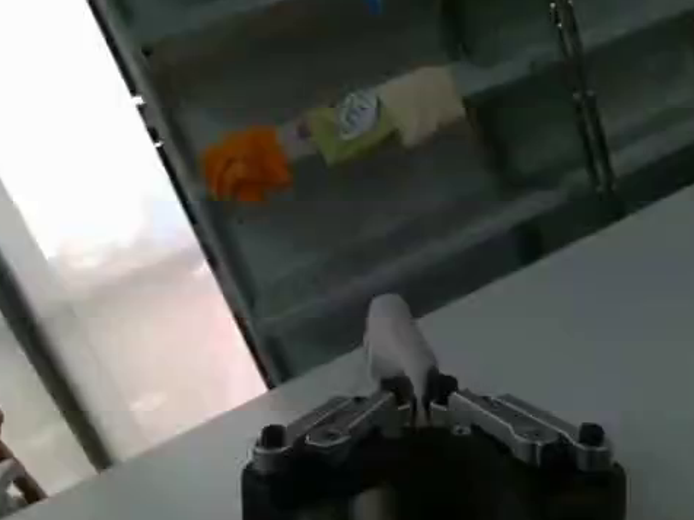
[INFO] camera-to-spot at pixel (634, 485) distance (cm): 27.4
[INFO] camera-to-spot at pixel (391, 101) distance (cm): 115.3
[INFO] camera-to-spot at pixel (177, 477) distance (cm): 51.0
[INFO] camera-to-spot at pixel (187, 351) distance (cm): 171.2
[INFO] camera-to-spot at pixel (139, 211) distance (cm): 162.3
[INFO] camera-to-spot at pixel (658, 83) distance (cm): 171.0
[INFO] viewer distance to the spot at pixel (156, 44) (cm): 114.3
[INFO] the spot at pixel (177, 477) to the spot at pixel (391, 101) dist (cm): 92.8
